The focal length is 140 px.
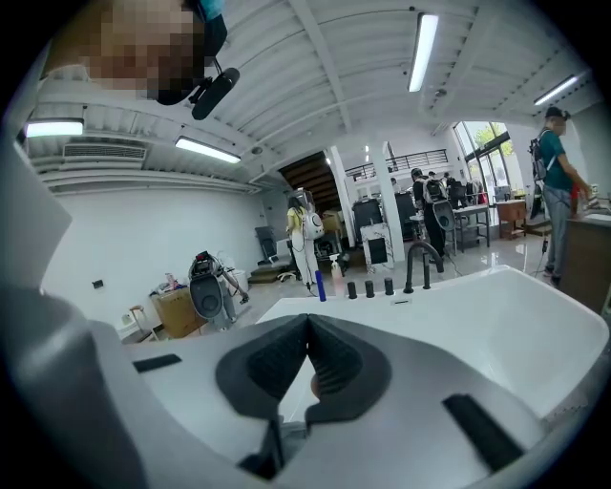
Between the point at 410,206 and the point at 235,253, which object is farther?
the point at 235,253

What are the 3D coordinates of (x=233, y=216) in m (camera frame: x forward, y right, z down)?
(3.615, -2.047, -0.774)

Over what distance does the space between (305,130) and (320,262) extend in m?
2.773

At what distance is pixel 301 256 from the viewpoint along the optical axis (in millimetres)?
2453

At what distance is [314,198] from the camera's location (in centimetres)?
441.6

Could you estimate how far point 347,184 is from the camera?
12.897 feet

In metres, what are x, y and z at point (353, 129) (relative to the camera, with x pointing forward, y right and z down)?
(2.386, 0.910, -2.338)

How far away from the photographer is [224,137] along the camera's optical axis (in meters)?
1.779

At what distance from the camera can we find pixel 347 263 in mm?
2909

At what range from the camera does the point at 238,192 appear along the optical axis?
3839mm

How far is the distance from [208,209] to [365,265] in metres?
3.750

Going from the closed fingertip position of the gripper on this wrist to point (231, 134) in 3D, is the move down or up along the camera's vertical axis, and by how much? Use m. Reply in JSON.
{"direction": "up", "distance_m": 1.836}

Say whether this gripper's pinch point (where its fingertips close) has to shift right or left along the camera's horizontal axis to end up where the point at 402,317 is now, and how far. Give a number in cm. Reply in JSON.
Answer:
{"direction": "right", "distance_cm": 48.9}

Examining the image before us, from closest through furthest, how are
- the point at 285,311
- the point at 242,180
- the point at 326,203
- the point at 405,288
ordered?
1. the point at 405,288
2. the point at 285,311
3. the point at 242,180
4. the point at 326,203

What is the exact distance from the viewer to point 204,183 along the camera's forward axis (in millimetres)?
2574

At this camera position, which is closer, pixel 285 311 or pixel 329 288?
pixel 285 311

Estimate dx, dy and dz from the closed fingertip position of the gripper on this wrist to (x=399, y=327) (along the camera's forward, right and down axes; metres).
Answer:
(0.495, 0.468, 0.366)

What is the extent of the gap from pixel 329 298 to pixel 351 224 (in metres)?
2.655

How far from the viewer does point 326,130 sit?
98.81 inches

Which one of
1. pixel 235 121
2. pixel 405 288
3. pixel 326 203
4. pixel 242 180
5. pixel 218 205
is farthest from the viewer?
pixel 326 203

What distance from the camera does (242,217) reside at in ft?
12.767

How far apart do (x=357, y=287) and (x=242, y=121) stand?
3151 millimetres

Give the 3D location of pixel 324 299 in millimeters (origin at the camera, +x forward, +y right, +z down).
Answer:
(797, 89, 315)

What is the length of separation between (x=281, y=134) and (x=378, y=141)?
1910 mm

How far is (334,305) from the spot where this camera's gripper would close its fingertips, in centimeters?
72.3

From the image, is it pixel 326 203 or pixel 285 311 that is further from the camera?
pixel 326 203

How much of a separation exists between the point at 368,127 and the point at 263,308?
389.0 cm
